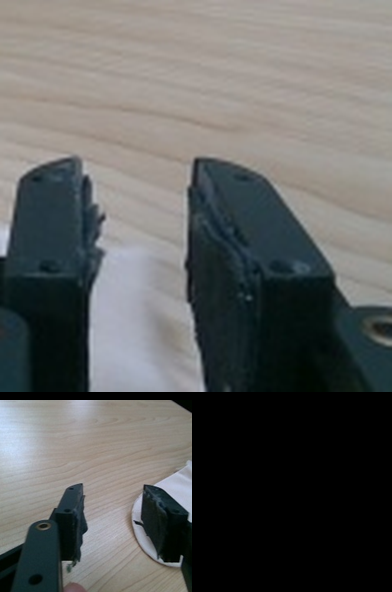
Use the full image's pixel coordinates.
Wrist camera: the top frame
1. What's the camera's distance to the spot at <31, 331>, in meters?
0.075 m
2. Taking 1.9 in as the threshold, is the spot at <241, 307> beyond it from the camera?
Yes
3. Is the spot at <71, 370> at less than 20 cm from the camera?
Yes
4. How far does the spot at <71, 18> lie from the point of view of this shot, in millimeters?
258 mm
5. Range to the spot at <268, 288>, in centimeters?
7.5 cm
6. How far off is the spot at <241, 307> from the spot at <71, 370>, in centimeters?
2.0 cm
